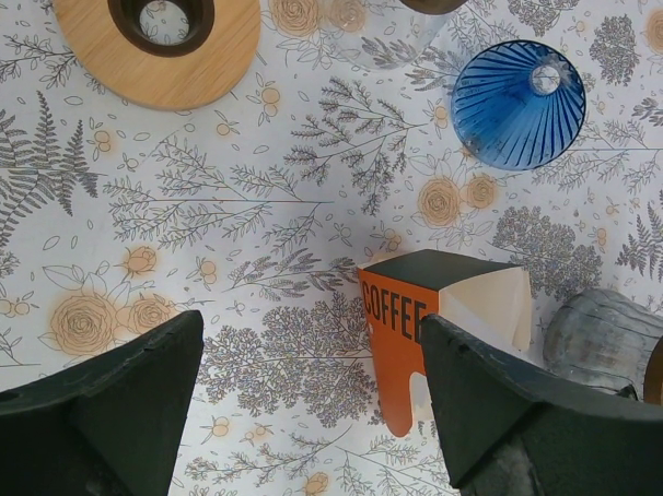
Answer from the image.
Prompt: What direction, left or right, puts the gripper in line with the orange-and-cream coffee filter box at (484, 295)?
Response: Right

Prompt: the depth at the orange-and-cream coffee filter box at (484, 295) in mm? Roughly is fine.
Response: 222 mm

